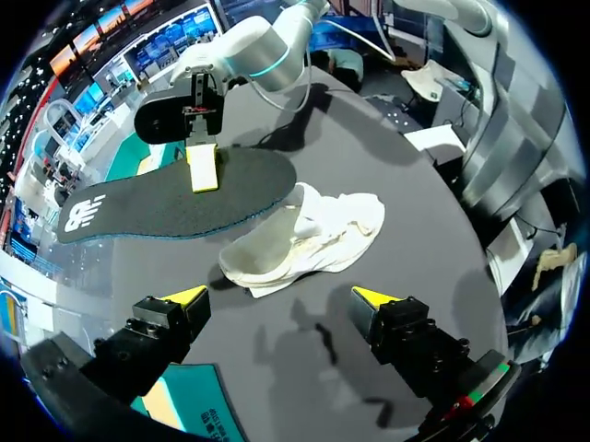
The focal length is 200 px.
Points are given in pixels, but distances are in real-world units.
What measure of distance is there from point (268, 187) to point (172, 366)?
1.348ft

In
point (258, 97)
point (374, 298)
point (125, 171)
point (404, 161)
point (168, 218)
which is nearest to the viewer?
point (374, 298)

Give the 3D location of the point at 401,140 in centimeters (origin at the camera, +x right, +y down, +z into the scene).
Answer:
(30.6, -21.8, 43.5)

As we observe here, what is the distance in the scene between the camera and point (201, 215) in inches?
5.36

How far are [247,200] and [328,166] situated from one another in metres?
0.33

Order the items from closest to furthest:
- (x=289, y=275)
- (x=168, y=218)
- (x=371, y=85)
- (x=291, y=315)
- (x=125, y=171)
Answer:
1. (x=168, y=218)
2. (x=289, y=275)
3. (x=291, y=315)
4. (x=125, y=171)
5. (x=371, y=85)

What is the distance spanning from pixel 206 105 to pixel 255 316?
1.082 ft

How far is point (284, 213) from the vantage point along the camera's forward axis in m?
0.28

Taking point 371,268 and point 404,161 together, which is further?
point 404,161

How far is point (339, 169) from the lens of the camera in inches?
16.70

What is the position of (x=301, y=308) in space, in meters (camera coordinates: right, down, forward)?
(0.022, 0.151, 0.310)

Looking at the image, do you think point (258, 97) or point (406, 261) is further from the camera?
point (258, 97)

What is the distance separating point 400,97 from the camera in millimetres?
1645

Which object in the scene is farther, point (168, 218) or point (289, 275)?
point (289, 275)

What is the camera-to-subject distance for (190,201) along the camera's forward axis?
13.9 cm

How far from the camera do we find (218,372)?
271mm

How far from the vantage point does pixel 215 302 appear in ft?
1.11

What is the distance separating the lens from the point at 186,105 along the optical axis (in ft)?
0.54

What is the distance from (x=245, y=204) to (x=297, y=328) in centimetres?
24.8

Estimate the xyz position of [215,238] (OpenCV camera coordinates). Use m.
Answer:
(-0.160, 0.040, 0.402)

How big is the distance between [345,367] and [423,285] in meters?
0.20

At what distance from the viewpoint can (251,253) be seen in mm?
285

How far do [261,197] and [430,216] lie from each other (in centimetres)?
36.6
